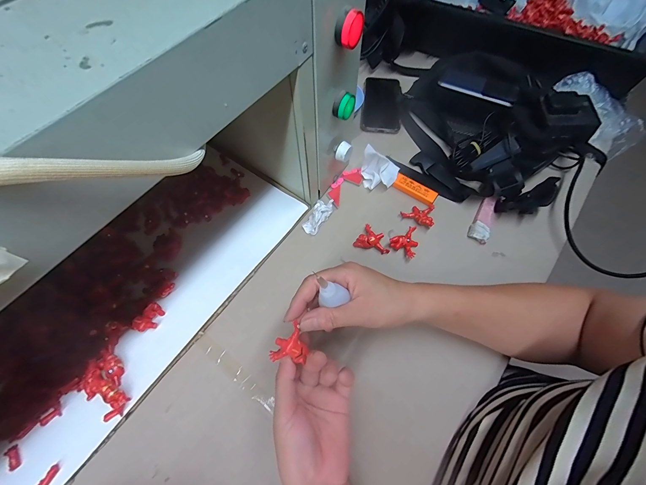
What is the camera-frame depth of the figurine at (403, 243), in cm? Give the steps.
Edges: (410, 226), (410, 259)
Real size across the line of sight ~ 4.6 cm
Size in pixels = 259 - 226 = 33 px
Focal length ~ 280 px
Distance from the camera = focal length * real size / size in pixels = 280 * 4.6 / 33 = 39.0 cm
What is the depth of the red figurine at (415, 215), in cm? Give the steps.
Edges: (400, 213), (432, 210)
Real size across the line of sight ~ 4.9 cm
Size in pixels = sqrt((432 - 400)**2 + (213 - 210)**2) = 32 px
Distance from the camera = focal length * real size / size in pixels = 280 * 4.9 / 32 = 42.9 cm
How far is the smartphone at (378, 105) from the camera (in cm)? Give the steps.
Edges: (381, 78), (381, 133)
Real size across the line of sight ~ 10.2 cm
Size in pixels = 133 - 78 = 55 px
Distance from the camera = focal length * real size / size in pixels = 280 * 10.2 / 55 = 51.9 cm
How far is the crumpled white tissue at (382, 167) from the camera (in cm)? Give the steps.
Edges: (369, 144), (369, 190)
Real size across the line of sight ~ 7.2 cm
Size in pixels = 190 - 144 = 46 px
Distance from the camera = focal length * real size / size in pixels = 280 * 7.2 / 46 = 43.8 cm
